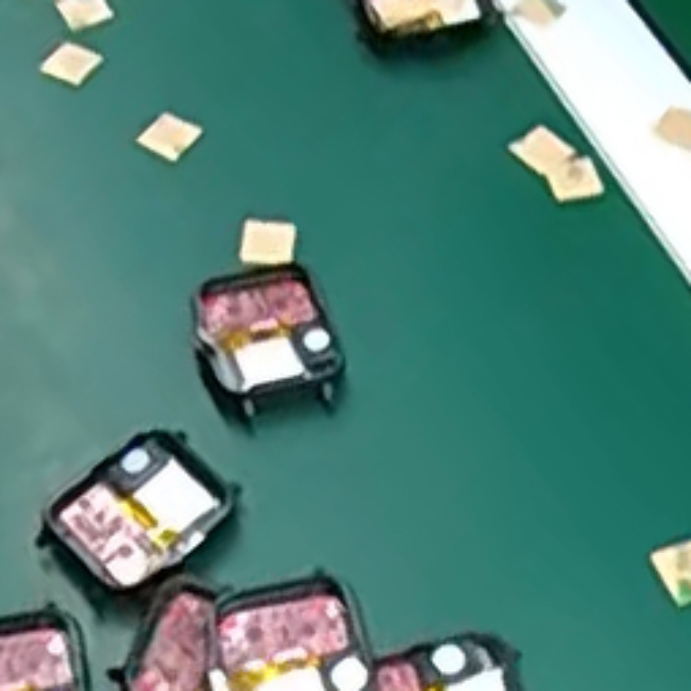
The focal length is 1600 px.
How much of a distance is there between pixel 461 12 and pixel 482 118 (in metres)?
0.043

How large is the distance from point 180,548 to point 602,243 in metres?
0.165

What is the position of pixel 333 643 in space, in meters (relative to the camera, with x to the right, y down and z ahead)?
(-0.003, 0.071, 0.382)

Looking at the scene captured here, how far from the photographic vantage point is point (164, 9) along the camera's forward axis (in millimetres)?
535

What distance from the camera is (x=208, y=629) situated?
0.389 m

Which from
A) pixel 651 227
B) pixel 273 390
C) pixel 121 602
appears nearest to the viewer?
pixel 121 602

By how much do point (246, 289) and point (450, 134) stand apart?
94mm

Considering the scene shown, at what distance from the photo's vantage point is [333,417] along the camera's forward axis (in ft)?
1.441

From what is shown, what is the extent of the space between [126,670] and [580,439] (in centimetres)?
14.0

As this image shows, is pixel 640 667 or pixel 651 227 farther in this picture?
pixel 651 227

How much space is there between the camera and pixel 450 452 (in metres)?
0.434

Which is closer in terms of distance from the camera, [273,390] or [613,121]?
[273,390]

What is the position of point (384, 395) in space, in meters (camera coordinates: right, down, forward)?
(0.011, 0.014, 0.443)

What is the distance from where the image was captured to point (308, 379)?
1.443 ft

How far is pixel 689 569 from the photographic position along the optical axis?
16.36 inches

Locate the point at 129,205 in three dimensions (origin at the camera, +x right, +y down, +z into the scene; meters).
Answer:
(-0.066, -0.043, 0.488)

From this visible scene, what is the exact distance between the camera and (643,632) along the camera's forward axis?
406 mm

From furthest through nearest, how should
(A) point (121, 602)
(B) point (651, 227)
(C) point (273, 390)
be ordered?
(B) point (651, 227) → (C) point (273, 390) → (A) point (121, 602)

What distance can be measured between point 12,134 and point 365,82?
0.115 m

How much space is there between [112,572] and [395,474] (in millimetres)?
80

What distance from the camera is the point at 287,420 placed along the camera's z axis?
438mm

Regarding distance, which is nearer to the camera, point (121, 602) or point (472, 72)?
point (121, 602)

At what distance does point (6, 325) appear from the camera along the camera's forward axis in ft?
1.511
